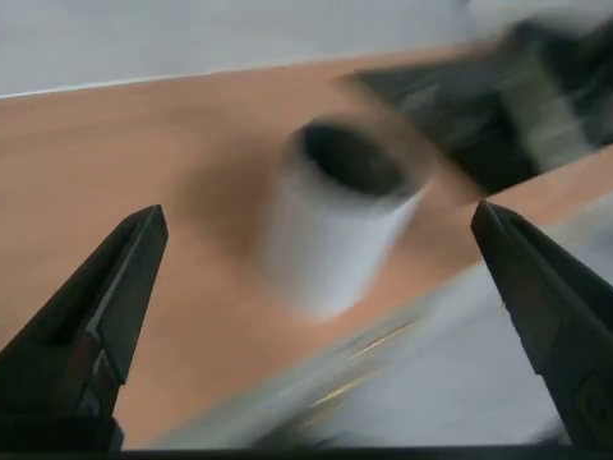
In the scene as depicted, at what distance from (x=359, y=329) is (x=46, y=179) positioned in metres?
0.463

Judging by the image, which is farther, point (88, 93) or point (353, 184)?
point (88, 93)

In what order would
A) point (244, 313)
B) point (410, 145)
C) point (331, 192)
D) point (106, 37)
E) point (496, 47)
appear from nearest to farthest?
point (331, 192) < point (244, 313) < point (106, 37) < point (410, 145) < point (496, 47)

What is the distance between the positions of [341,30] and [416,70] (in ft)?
0.759

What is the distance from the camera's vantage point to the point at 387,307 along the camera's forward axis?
0.563m

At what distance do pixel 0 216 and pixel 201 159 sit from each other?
278 millimetres

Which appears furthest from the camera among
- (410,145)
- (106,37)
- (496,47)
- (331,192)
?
(496,47)

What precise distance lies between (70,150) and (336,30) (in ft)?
2.020

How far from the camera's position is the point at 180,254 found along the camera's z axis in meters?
0.523

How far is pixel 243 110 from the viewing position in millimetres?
747

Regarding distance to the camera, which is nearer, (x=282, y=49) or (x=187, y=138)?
(x=187, y=138)

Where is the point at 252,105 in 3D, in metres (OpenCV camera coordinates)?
(-0.102, -0.232, 0.765)

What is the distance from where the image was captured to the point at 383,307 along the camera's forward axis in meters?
0.562

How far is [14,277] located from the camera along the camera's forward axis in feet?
1.463

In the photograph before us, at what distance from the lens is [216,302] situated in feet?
1.625

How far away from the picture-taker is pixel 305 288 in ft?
1.500

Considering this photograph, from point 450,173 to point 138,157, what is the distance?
0.562 m

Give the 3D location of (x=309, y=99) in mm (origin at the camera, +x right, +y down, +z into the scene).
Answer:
(5, -262, 827)

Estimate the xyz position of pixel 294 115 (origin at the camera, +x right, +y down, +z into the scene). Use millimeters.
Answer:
(-24, -216, 780)

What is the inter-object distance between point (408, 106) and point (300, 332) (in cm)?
61.2

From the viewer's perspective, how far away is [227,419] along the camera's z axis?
419 mm

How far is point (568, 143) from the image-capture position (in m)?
0.996
